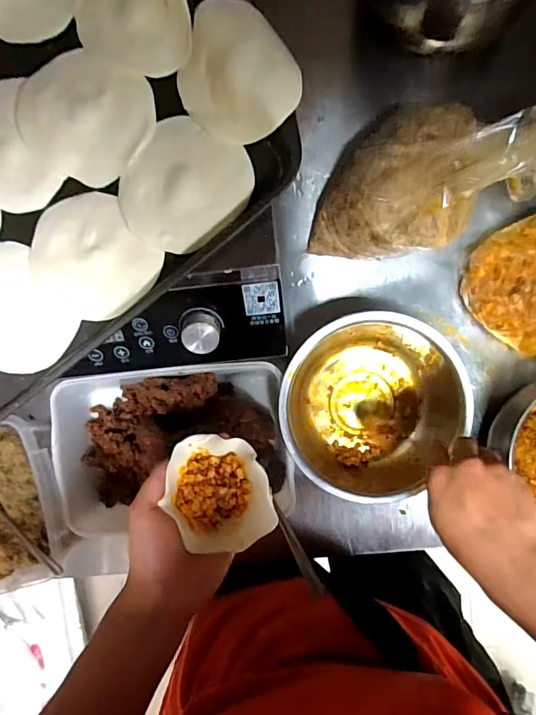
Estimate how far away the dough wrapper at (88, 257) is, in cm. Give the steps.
Endpoints: (50, 207), (133, 305)
True size ≈ 11.2 cm
Apparent size = sqrt((133 - 50)^2 + (305 - 207)^2) = 128 px
Focal length ≈ 470 px
Distance = focal length * true size / apparent size = 470 * 11.2 / 128 = 41.1 cm
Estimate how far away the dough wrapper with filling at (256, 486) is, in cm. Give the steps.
Endpoints: (158, 501), (273, 501)
True size ≈ 9.8 cm
Apparent size = 273 - 158 = 115 px
Distance = focal length * true size / apparent size = 470 * 9.8 / 115 = 40.1 cm
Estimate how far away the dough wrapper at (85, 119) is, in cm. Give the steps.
Endpoints: (27, 79), (141, 148)
True size ≈ 11.5 cm
Apparent size = sqrt((141 - 27)^2 + (148 - 79)^2) = 133 px
Distance = focal length * true size / apparent size = 470 * 11.5 / 133 = 40.6 cm
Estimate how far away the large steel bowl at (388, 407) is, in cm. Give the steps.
Endpoints: (278, 405), (475, 405)
True size ≈ 23.5 cm
Apparent size = 475 - 278 = 197 px
Distance = focal length * true size / apparent size = 470 * 23.5 / 197 = 56.1 cm
